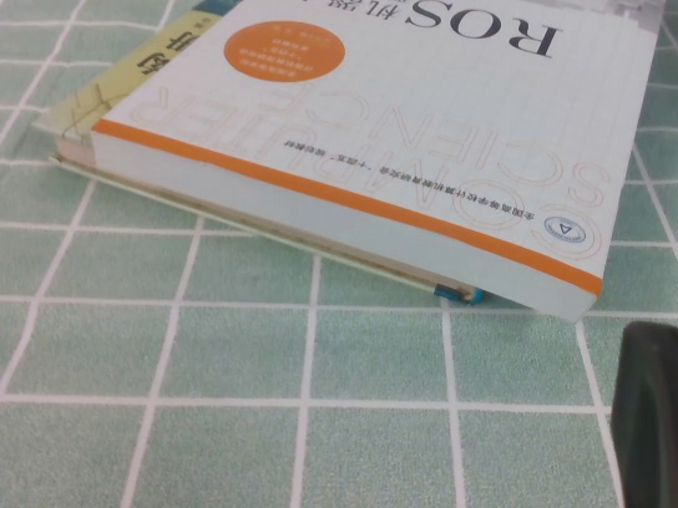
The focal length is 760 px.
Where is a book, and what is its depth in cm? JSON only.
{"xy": [375, 111], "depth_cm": 30.2}
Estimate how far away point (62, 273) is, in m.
0.284
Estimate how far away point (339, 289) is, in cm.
27.7
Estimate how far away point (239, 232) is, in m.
0.299
